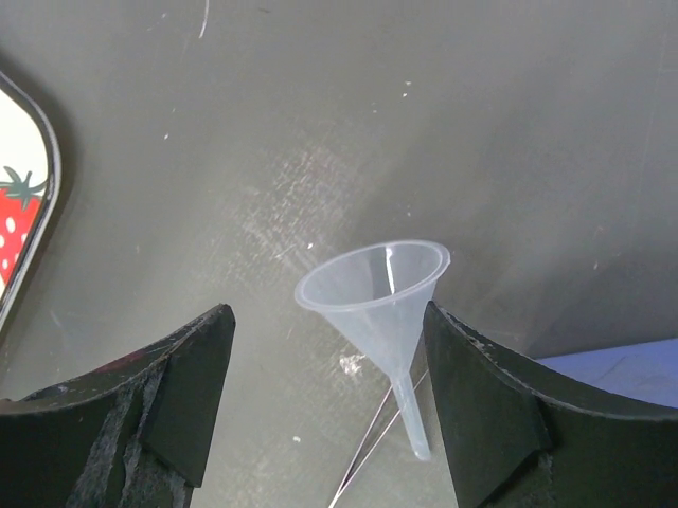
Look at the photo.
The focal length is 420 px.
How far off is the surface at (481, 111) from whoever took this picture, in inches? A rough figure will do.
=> 7 in.
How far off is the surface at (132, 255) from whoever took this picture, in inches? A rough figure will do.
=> 10 in.
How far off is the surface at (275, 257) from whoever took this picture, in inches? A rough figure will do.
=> 8 in.
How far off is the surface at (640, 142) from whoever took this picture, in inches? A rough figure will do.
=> 6 in.
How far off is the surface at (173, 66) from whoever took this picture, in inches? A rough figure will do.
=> 9 in.
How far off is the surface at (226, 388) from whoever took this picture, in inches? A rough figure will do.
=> 9 in.
